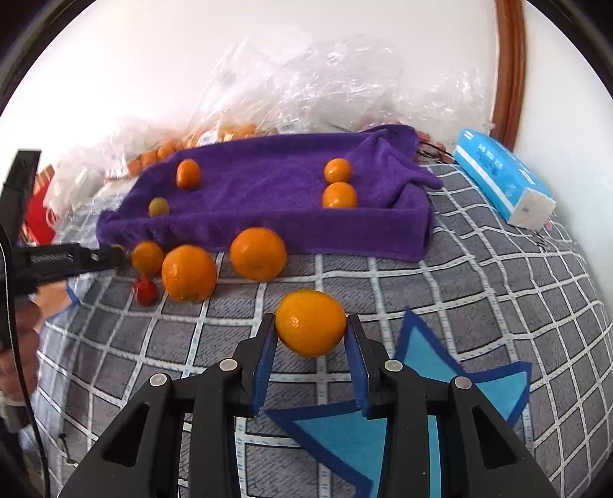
**In this image, is the orange narrower than 10 millimeters? (Y/N)**
N

**How far off is the small red fruit near (146, 291) from the blue tissue pack near (502, 176)? (Unit: millimeters) A rough figure will do. Tell me briefly.**
Looks like 375 millimeters.

